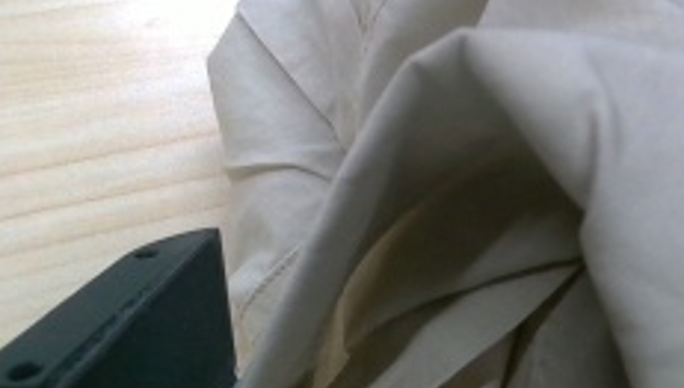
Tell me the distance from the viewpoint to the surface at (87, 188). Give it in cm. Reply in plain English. The camera is separated from the surface at (87, 188) by 18.1 cm.
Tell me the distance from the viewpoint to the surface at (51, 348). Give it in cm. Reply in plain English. The camera is separated from the surface at (51, 348) by 6.8 cm.
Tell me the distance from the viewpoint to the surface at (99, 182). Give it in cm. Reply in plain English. The camera is separated from the surface at (99, 182) by 18.3 cm.
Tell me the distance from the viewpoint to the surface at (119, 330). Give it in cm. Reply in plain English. The camera is separated from the surface at (119, 330) by 7.2 cm.
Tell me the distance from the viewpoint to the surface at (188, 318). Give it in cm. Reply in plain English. The camera is separated from the surface at (188, 318) by 8.6 cm.
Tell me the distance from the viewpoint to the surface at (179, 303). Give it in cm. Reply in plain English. The camera is separated from the surface at (179, 303) by 8.4 cm.
